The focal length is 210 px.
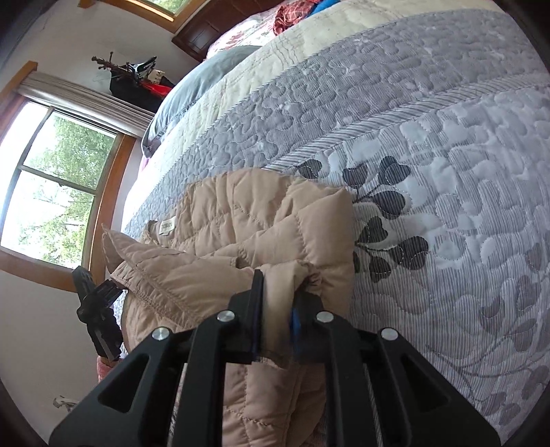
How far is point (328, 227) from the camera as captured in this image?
118 millimetres

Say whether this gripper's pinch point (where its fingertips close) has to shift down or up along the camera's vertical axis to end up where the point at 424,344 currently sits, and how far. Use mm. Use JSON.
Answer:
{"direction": "down", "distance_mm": 33}

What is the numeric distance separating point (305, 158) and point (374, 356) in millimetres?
158

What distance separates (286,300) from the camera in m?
0.091

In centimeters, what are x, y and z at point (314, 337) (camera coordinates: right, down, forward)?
(1.4, 4.1, 7.0)

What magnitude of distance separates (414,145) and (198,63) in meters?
2.647

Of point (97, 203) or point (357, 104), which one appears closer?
point (357, 104)

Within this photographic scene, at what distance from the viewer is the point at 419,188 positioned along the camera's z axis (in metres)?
0.112

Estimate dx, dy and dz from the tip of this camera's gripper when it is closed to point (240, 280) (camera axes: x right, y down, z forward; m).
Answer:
(-0.028, 0.002, 0.021)

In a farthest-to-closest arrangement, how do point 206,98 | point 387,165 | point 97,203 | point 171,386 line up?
point 97,203 → point 206,98 → point 387,165 → point 171,386

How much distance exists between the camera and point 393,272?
4.55 inches

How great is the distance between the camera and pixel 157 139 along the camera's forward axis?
86.0 cm

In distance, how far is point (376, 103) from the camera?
141 millimetres

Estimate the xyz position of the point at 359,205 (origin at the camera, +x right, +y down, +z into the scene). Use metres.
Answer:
(0.058, -0.016, 0.139)

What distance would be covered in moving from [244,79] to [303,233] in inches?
13.14

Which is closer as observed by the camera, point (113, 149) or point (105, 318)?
point (105, 318)

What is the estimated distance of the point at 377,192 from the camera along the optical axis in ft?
0.432

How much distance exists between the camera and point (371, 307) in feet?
0.393

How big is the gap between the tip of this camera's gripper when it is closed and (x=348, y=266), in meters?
0.045

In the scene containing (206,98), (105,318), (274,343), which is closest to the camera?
(274,343)

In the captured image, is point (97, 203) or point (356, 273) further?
point (97, 203)

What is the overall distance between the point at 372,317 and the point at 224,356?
0.098 metres

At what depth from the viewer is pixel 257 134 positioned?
0.229 metres

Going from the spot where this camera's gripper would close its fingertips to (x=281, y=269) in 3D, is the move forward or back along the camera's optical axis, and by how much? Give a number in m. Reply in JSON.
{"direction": "back", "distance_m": 0.024}

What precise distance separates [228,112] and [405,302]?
13.37 inches

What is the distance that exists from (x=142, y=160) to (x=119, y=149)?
32.91 inches

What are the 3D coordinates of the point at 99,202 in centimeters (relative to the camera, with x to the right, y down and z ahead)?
(-143.8, -20.9, 126.4)
